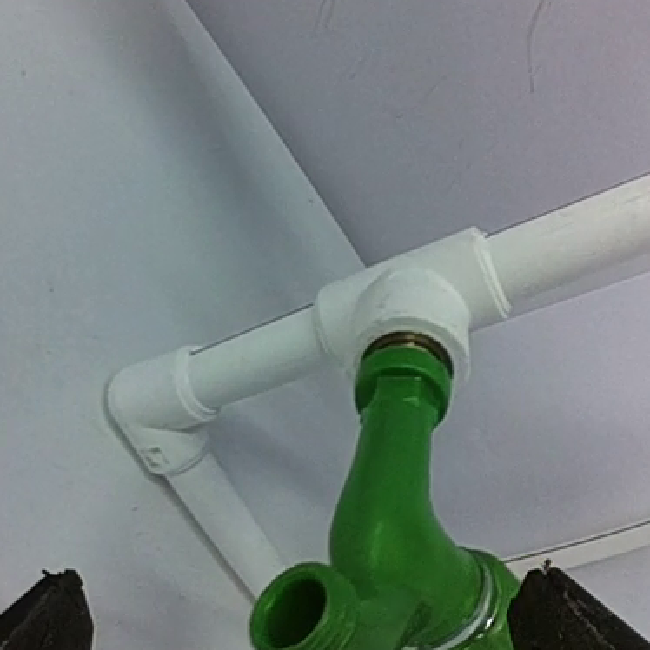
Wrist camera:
How far should the hand move laterally to line up with the green tap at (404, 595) (millimeters)?
right 18

In gripper-forward terms, how far away is the green tap from the tips (millimeters)? Just the number.
11

